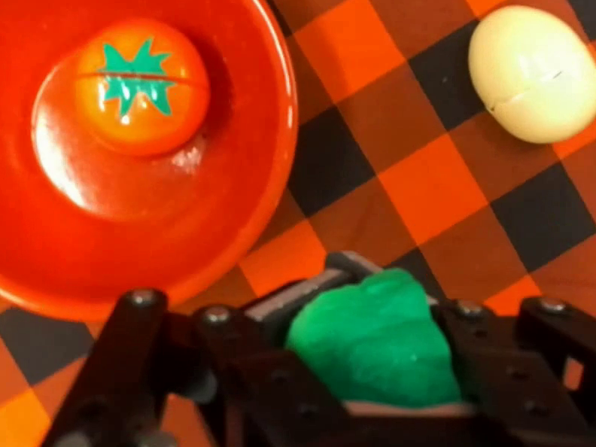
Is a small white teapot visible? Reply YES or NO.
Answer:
NO
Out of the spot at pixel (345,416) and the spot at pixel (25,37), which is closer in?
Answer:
spot at pixel (345,416)
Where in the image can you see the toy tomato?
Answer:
(143,118)
